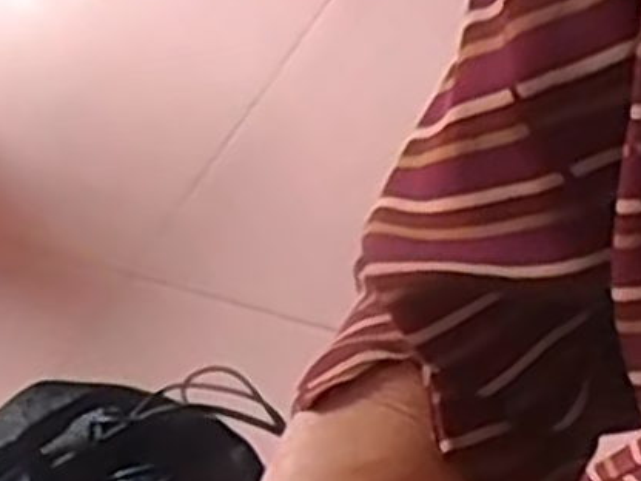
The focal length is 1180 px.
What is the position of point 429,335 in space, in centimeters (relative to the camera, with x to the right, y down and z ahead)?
(2.8, 2.5, 30.9)

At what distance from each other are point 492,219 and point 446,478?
2.58 inches

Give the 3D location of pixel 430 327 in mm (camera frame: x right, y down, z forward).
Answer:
(29, 23, 309)

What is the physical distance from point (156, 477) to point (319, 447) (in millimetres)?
443

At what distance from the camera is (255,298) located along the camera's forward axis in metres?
1.425

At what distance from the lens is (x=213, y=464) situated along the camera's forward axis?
30.57 inches

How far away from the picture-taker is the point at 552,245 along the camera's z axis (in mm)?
286

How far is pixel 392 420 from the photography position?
0.300 m

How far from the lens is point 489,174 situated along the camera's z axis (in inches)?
11.66

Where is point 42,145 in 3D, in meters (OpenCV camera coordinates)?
(-0.467, -0.154, 1.998)

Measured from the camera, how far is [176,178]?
220.5 cm

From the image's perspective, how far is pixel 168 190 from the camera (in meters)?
2.205

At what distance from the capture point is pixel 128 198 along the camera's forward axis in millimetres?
2097

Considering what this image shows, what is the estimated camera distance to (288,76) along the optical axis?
5.292 feet
